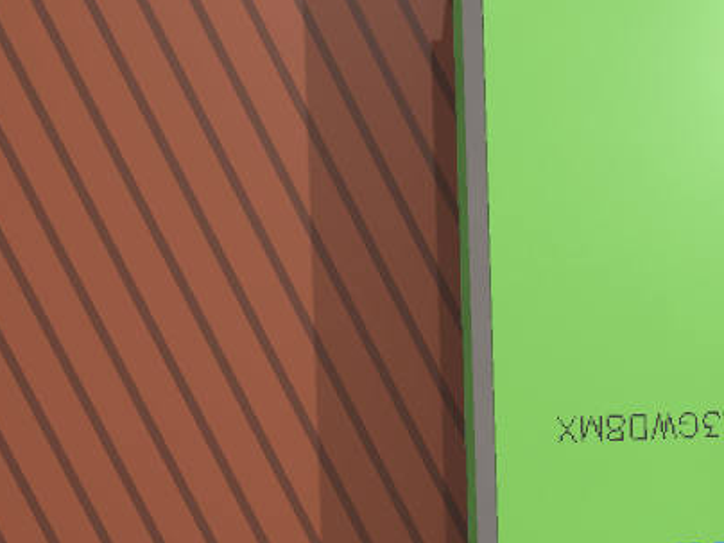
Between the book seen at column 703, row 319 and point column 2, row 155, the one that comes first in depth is the book seen at column 703, row 319.
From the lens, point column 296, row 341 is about 11.7 cm away.
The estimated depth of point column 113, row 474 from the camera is 11.4 cm.
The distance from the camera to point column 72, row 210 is 11.8 cm.
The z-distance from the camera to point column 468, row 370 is 11.6 cm.
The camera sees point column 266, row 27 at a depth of 12.1 cm.
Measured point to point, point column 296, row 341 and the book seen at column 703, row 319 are 6.4 cm apart.
